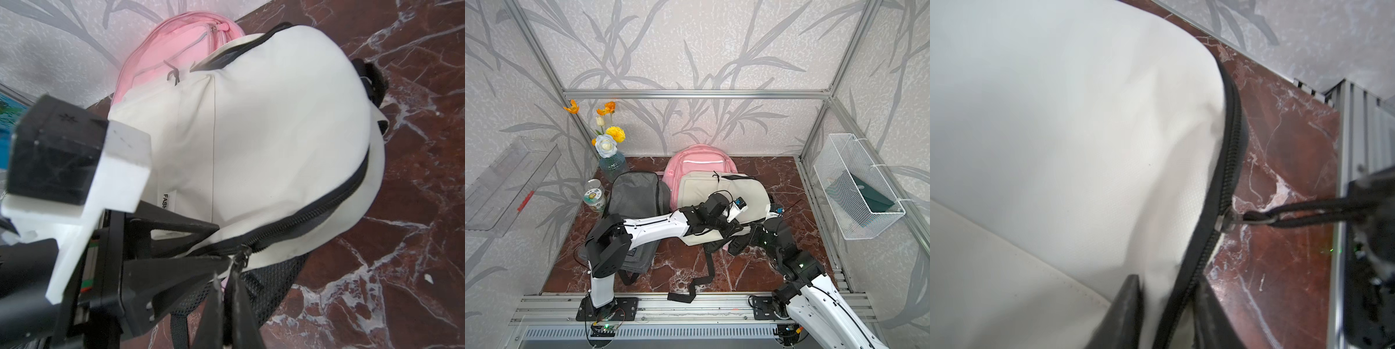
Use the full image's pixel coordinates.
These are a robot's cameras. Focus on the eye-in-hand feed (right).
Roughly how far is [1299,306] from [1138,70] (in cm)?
27.6

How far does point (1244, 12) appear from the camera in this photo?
0.370m

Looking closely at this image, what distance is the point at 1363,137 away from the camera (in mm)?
333

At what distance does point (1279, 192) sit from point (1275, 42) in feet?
1.000

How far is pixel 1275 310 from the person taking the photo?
20.8cm

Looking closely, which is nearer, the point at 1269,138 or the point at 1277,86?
the point at 1269,138

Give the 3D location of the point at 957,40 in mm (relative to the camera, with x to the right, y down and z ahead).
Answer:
(-141, -86, 136)

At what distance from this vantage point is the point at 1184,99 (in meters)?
0.110

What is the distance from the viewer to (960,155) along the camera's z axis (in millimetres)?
115

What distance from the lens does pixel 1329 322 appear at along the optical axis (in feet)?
0.705

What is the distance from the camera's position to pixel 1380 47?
324mm

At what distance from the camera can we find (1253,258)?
22.2 centimetres

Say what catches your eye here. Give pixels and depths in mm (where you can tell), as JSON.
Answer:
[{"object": "slider", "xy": [1225, 222], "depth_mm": 81}, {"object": "pull cord", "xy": [1311, 211]}, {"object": "zipper", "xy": [1231, 151]}]

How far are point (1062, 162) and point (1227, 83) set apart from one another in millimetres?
102

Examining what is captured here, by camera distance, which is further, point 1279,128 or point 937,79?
point 1279,128

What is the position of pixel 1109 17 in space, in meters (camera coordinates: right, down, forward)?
(-0.037, -0.103, 0.136)

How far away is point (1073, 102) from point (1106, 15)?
0.064m
